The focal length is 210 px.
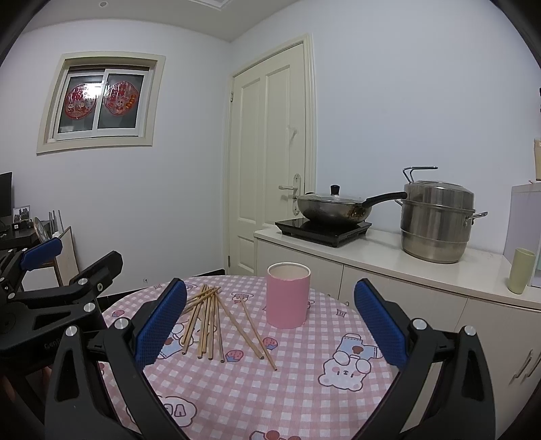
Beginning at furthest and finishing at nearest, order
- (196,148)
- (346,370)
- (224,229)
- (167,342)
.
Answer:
(224,229)
(196,148)
(167,342)
(346,370)

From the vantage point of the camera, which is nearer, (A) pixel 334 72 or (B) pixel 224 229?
(A) pixel 334 72

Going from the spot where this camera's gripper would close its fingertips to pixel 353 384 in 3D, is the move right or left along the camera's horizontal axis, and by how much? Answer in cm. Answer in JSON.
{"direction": "right", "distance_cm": 11.6}

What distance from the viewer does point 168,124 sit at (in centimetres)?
144.2

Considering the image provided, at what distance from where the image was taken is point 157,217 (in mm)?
1514

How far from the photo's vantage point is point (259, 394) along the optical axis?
20.4 centimetres

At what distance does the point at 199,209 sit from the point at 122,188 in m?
0.705

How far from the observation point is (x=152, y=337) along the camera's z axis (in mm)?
68

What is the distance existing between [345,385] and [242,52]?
229.3 centimetres

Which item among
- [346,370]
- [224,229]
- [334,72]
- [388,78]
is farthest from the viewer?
[224,229]

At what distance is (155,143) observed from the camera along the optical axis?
140.3 centimetres

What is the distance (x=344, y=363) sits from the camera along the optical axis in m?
0.256

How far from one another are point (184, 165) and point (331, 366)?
1710mm

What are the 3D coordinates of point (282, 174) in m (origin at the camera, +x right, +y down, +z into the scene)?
(0.083, -0.306, 1.353)

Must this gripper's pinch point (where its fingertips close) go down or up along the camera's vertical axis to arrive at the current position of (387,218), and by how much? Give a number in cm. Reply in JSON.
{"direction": "up", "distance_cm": 4.9}

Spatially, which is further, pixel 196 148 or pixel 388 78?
pixel 196 148

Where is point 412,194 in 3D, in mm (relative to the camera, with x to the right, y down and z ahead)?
(445, -83, 537)

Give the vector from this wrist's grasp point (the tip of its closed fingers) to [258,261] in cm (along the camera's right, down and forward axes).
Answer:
(-4.6, 12.7, 70.7)

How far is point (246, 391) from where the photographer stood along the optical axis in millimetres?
210

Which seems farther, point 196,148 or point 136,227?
point 196,148

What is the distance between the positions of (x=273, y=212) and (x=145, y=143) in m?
1.140

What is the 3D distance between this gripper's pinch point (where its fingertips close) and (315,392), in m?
0.216

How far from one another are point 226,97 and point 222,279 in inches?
69.71

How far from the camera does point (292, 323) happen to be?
0.354 metres

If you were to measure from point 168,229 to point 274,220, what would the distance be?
2.905 ft

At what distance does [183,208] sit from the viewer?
1.652 m

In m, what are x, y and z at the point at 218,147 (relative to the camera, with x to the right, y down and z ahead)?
(-0.460, -0.662, 1.781)
